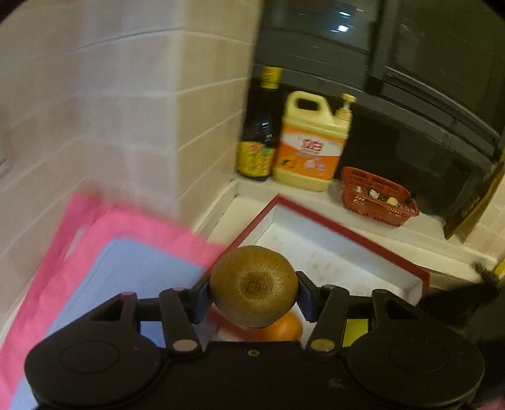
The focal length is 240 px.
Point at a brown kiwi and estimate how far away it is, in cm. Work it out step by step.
Pixel: (253, 281)
Edge pixels: (218, 308), (288, 262)
Span in pixels = sqrt((288 - 218)^2 + (308 - 262)^2) = 84 px
Actual span ≈ 4.4 cm
Depth = focal length * actual span / span in pixels = 240 * 4.4 / 84 = 12.6 cm
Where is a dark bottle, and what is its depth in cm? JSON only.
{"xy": [258, 144], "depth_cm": 50.1}
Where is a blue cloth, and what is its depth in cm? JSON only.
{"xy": [127, 265], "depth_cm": 32.6}
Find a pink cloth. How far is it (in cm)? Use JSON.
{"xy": [62, 271], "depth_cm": 27.7}
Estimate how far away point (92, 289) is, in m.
0.288
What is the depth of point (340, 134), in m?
0.463
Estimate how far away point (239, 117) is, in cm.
46.7
